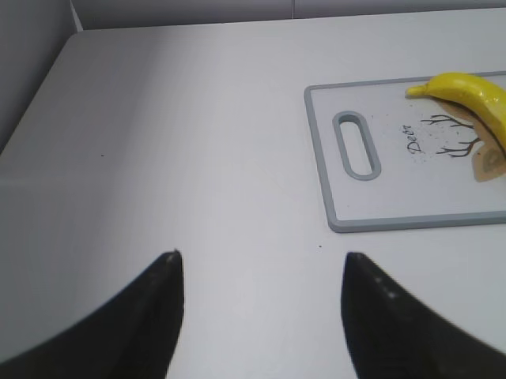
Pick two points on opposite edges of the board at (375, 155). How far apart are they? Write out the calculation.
True size ~ 18.7 cm
Edge pixels: (316, 160), (484, 148)
Apparent size = sqrt((484 - 316)**2 + (160 - 148)**2) = 168 px
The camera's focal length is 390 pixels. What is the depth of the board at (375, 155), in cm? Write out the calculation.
Distance from the camera = focal length * true size / apparent size = 390 * 18.7 / 168 = 43.4 cm
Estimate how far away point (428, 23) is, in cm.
62.1
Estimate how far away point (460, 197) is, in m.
0.40
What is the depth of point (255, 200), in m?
0.42
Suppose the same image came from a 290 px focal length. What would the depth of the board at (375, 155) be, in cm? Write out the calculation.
Distance from the camera = focal length * true size / apparent size = 290 * 18.7 / 168 = 32.3 cm
